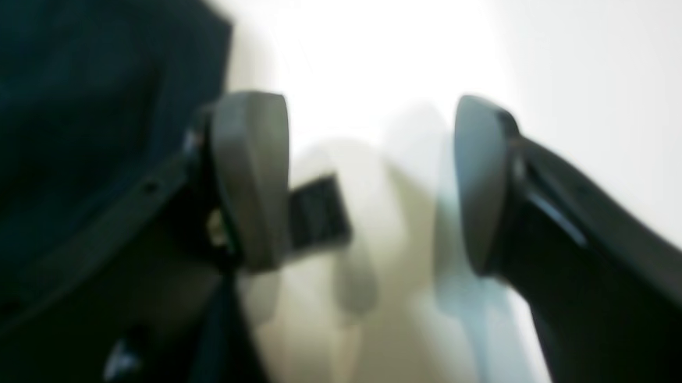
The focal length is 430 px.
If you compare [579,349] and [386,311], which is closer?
[579,349]

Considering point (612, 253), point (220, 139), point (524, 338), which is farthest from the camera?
point (524, 338)

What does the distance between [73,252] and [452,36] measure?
0.385 ft

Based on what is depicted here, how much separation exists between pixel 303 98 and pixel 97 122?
0.062 m

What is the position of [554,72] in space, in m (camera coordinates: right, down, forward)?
(0.067, -0.037, 0.126)

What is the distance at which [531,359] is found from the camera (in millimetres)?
116

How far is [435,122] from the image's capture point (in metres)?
0.130

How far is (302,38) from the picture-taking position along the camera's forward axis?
0.143 metres

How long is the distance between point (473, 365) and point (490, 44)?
9.6 centimetres

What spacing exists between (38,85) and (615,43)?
184 mm

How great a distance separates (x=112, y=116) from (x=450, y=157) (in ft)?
0.335

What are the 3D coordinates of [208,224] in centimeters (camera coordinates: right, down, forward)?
(-2.7, 0.7, 9.3)

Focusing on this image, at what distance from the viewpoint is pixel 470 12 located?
0.441ft

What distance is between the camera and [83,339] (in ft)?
0.207

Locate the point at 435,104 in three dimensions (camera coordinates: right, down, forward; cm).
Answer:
(3.0, -2.7, 13.1)

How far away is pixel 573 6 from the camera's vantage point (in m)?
0.129

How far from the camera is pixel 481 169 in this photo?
93 millimetres

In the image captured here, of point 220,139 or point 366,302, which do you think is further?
point 366,302

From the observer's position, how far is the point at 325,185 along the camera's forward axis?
0.133 meters

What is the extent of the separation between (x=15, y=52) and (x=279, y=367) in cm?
14.6

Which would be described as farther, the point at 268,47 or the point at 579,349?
the point at 268,47

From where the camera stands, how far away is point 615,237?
0.205 feet

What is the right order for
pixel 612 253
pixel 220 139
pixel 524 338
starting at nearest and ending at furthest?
pixel 612 253, pixel 220 139, pixel 524 338
